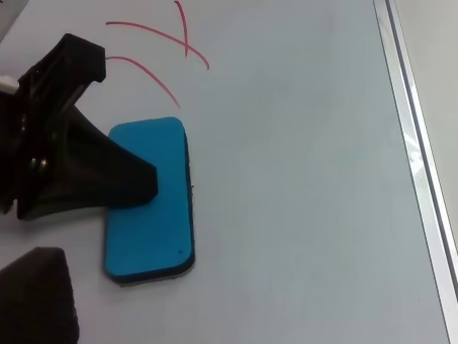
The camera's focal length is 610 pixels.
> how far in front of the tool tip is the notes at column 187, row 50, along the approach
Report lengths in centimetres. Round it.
41 cm
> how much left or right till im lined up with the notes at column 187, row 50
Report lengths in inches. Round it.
Left: 4 in
